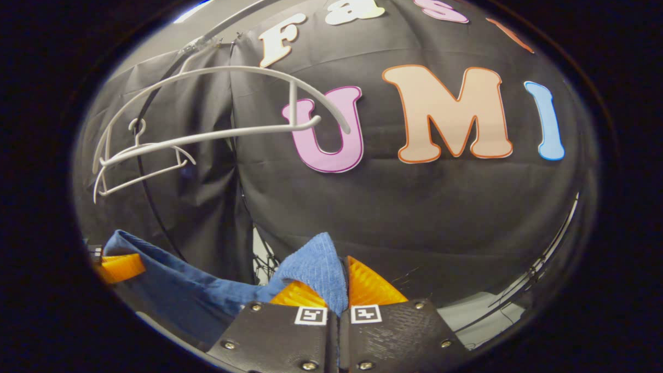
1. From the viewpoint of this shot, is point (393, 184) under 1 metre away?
yes
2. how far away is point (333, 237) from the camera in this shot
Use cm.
Roughly 64.1 centimetres from the viewpoint.
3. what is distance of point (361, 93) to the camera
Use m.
It's roughly 0.419 metres from the lens.
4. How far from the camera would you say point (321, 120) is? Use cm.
Roughly 51.5 centimetres from the viewpoint.
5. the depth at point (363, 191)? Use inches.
20.8 inches or so.
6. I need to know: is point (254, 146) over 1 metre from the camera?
no
